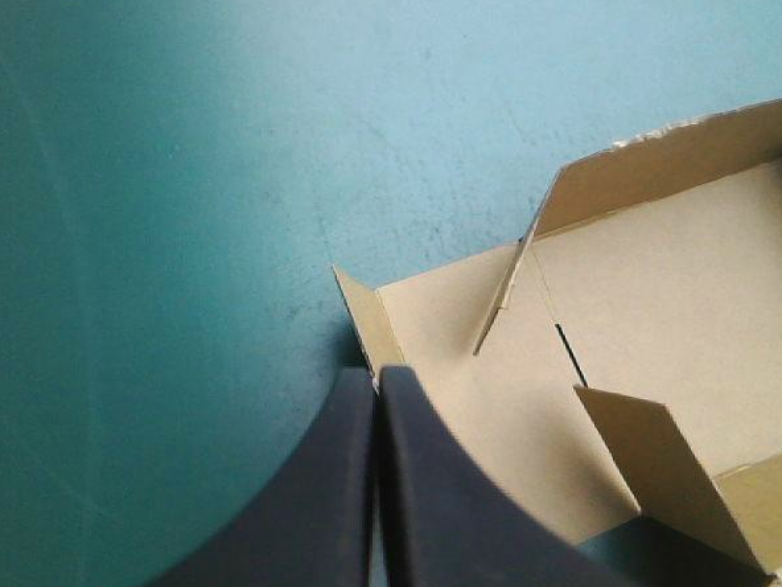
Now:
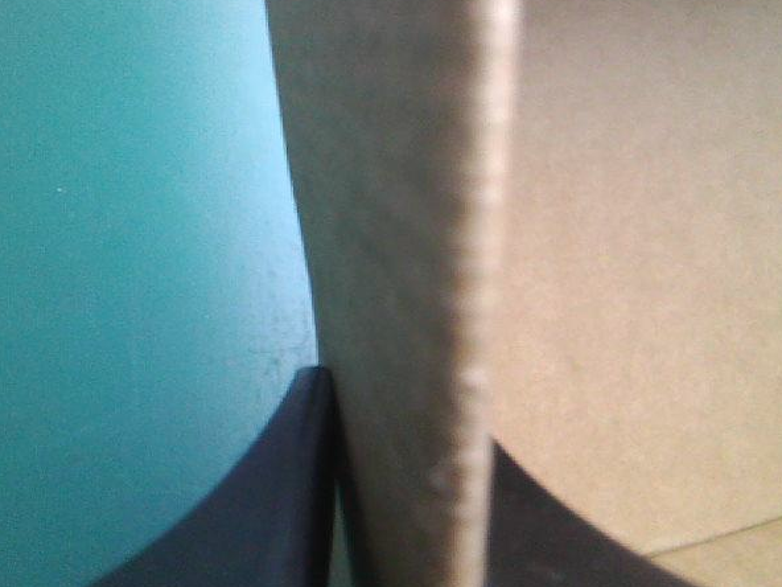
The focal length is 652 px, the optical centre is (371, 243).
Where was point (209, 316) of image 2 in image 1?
[389, 212]
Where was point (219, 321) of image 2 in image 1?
[398, 216]
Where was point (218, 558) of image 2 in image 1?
on the gripper
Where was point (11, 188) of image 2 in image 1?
[214, 120]
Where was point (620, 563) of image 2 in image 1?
on the gripper
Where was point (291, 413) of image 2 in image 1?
on the gripper
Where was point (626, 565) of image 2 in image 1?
on the gripper
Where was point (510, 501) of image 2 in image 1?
on the gripper
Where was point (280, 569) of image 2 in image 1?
on the gripper
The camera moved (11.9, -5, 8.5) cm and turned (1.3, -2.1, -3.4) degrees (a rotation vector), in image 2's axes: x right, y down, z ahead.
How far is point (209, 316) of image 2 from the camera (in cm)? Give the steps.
Same point in image 1: (389, 212)
Lens distortion: small
With the camera's turn undone = (389, 212) rotated by (-1.3, 2.1, 3.4) degrees = (414, 229)
Parallax in x = 414 - 209 = 205 px
Pixels from centre = 414 - 371 = 43 px
Depth = (focal length × move right - pixels from centre × move ahead) / parallax = (652 × 11.9 - 43 × 8.5) / 205 = (7758.8 - 365.5) / 205 = 7393.3 / 205 = 36.1 cm
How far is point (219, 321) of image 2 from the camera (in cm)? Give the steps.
Same point in image 1: (398, 216)
Lens distortion: small
With the camera's turn undone = (398, 216) rotated by (-1.3, 2.1, 3.4) degrees = (423, 233)
Parallax in x = 423 - 219 = 204 px
Pixels from centre = 423 - 371 = 52 px
Depth = (focal length × move right - pixels from centre × move ahead) / parallax = (652 × 11.9 - 52 × 8.5) / 204 = (7758.8 - 442) / 204 = 7316.8 / 204 = 35.9 cm
